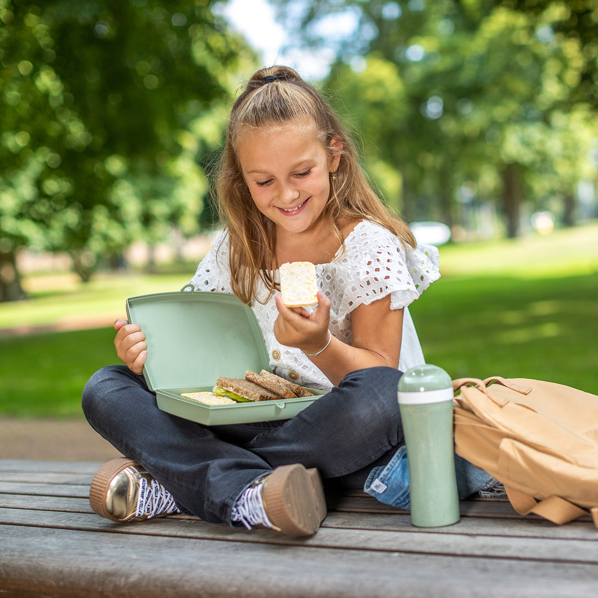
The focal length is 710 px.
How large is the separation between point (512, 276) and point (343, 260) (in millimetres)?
16248

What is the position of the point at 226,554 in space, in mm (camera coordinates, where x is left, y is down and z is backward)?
(195, 688, -1915)

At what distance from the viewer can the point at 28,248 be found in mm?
26922

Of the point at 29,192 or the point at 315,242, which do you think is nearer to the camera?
the point at 315,242

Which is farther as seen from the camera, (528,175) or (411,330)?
(528,175)

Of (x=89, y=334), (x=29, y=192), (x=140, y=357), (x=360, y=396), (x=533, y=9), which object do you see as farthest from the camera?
(x=29, y=192)

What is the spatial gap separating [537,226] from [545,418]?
54356 millimetres

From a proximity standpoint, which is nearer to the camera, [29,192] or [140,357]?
[140,357]

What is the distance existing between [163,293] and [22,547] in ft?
3.51

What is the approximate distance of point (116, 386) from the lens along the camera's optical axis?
2584mm

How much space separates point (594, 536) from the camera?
5.97ft

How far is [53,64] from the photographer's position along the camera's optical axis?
9555 millimetres

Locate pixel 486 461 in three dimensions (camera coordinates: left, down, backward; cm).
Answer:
(-52, 45, -199)

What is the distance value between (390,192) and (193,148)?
18.8 meters

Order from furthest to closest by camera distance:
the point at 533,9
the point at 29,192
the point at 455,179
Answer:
1. the point at 455,179
2. the point at 29,192
3. the point at 533,9

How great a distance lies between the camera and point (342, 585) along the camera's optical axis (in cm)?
163

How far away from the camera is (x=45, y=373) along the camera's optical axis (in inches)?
369

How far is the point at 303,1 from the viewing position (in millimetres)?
27031

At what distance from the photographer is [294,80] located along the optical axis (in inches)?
112

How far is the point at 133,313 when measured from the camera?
8.88ft

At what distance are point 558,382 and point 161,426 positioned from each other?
4796 mm

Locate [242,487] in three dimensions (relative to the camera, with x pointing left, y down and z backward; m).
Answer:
(0.16, 0.55, -2.07)

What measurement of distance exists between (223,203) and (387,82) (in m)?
22.1
